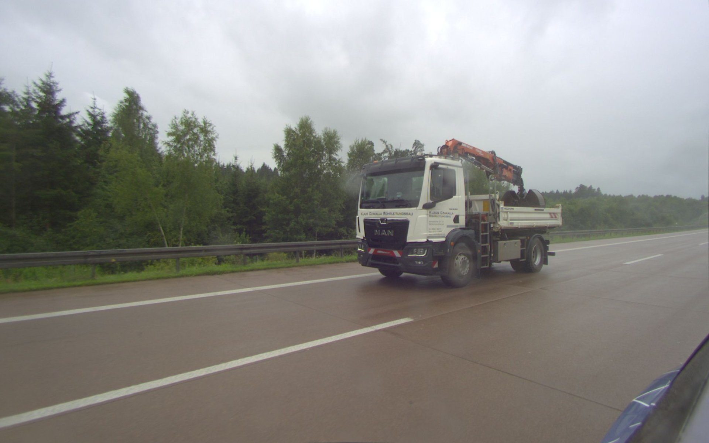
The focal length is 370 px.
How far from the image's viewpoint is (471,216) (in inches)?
340

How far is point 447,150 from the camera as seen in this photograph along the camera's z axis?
9928 millimetres

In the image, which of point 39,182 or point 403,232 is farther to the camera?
point 39,182

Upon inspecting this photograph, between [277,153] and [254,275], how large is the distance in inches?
971

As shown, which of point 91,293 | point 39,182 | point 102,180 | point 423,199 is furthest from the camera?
point 102,180

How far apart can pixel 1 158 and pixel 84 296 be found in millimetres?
19032

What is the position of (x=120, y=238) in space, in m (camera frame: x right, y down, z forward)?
(-14.84, 1.32, 23.78)

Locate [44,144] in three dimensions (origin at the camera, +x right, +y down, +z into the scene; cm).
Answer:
(-1912, -439, 2297)

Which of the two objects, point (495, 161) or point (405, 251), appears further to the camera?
point (495, 161)

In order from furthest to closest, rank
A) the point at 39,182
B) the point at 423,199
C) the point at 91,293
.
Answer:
the point at 39,182 > the point at 91,293 > the point at 423,199

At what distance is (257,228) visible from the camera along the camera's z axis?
34762 millimetres

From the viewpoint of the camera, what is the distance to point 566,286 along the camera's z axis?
822 centimetres

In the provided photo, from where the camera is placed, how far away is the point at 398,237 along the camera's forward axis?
27.8 ft

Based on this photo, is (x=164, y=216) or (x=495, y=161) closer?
(x=495, y=161)

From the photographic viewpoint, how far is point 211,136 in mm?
24841

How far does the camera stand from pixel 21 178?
22.2 metres

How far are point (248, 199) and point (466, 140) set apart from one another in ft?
92.7

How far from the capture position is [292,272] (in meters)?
10.2

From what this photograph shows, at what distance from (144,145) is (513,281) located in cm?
3803

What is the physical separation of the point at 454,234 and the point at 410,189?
2170 millimetres

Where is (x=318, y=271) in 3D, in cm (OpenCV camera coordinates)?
(-89, 149, 1048)

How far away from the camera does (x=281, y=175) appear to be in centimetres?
3284

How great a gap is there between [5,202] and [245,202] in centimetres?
1713
